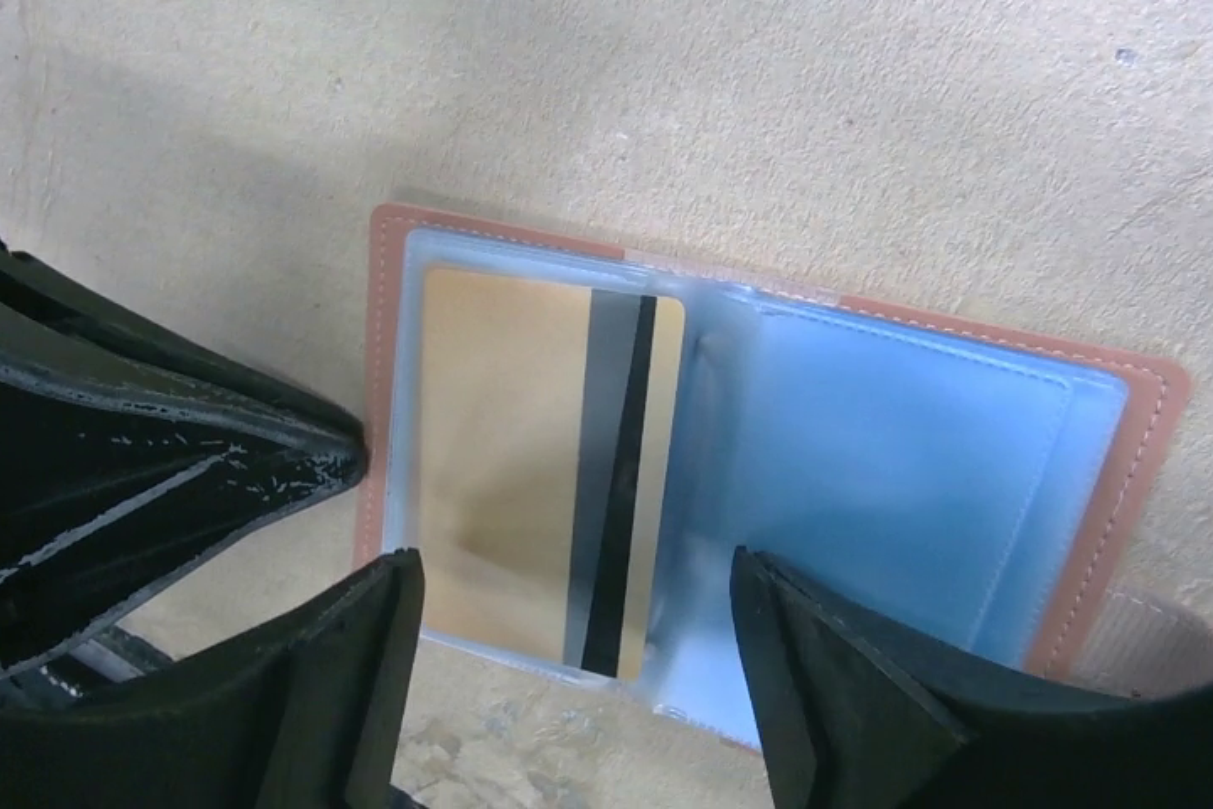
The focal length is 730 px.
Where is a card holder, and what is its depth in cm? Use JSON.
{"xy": [888, 447], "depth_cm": 14.1}
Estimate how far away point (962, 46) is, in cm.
12.4
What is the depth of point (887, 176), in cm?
13.3
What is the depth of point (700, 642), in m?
0.163
